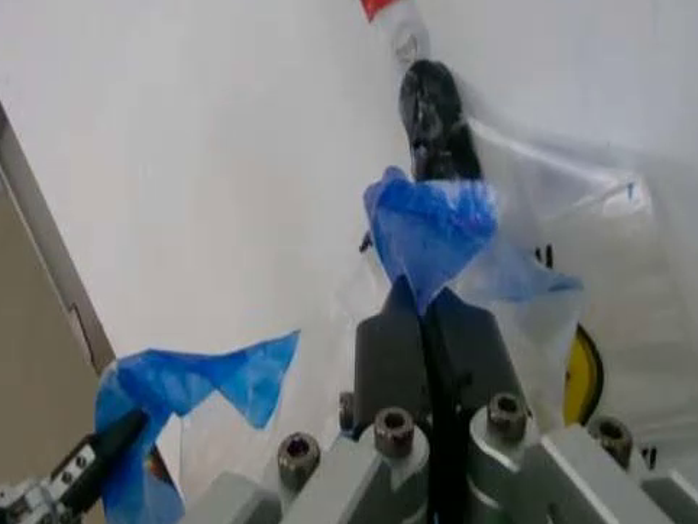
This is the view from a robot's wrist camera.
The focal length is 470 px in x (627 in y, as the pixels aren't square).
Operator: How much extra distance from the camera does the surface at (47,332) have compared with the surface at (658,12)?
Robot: 173.4 cm.
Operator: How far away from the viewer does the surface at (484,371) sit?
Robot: 10.0 cm.
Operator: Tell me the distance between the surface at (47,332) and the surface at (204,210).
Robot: 181.2 cm.
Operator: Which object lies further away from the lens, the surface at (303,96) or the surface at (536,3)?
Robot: The surface at (303,96).
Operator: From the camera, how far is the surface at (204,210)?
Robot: 66.3 cm.
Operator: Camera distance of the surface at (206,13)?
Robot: 56.7 cm.
